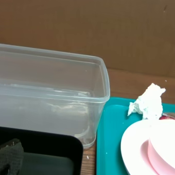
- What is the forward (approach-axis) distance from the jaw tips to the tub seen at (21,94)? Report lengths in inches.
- 5.3 in
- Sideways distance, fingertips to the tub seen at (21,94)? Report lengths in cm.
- left: 11.5 cm
